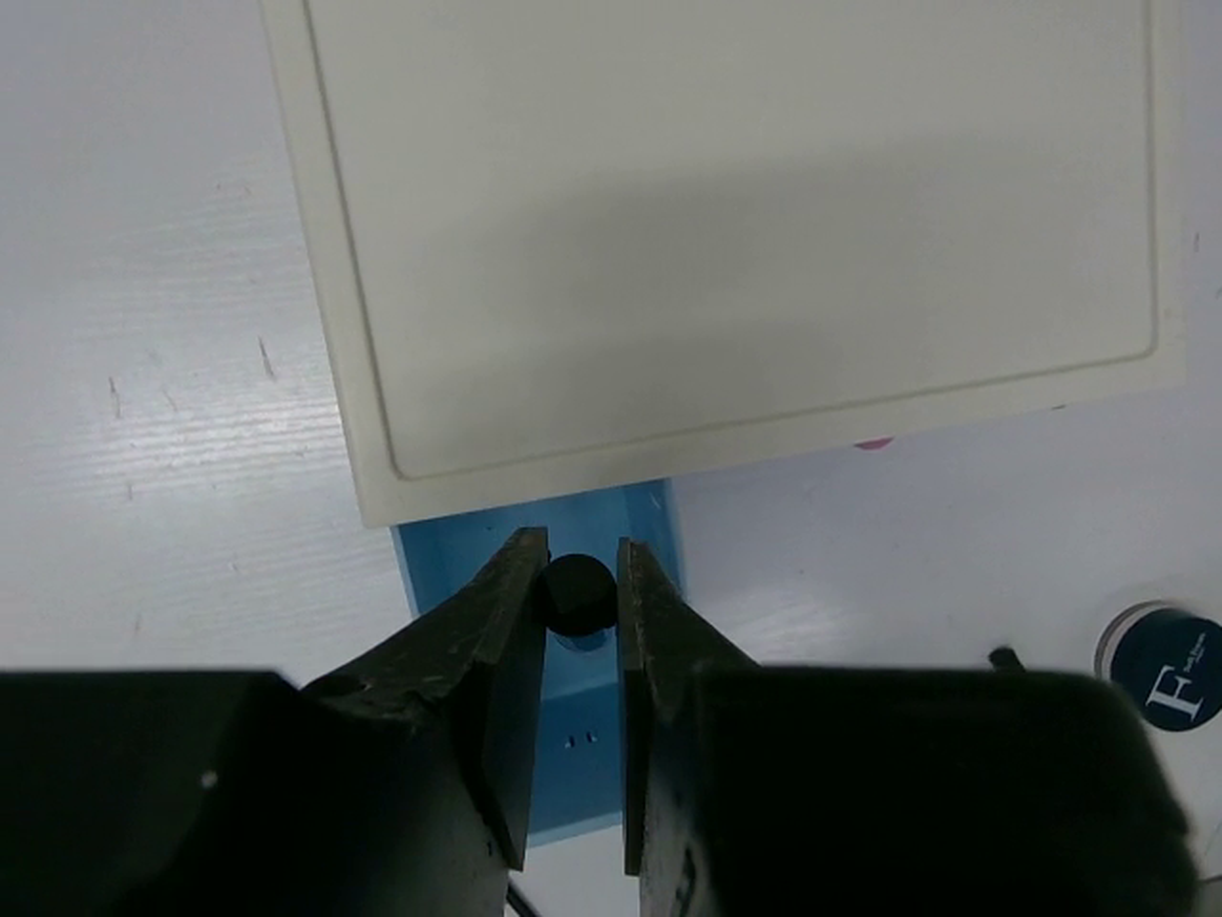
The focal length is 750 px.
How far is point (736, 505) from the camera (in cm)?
36.3
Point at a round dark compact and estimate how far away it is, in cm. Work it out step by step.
Position in the image: (1159, 650)
Edges: (1158, 602), (1158, 726)
Size in the image = 726 − 602 = 124 px
Actual size ≈ 6.4 cm
Distance = focal length × actual size ÷ size in the image = 750 × 6.4 ÷ 124 = 38.7 cm
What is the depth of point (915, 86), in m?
0.187
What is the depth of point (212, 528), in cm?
32.9
